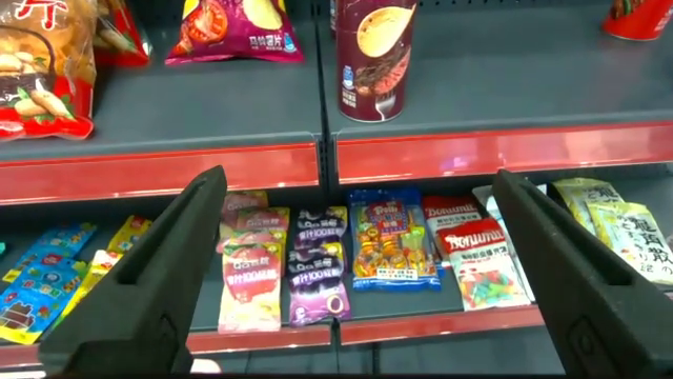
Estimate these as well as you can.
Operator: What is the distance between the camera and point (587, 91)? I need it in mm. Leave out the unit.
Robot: 361
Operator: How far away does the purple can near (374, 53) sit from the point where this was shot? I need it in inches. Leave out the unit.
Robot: 11.0
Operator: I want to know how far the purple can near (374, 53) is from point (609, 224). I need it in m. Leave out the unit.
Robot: 0.720
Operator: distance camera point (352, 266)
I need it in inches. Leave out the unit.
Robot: 25.7
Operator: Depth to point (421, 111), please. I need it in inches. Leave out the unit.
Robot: 13.2
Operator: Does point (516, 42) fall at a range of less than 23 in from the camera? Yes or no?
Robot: yes
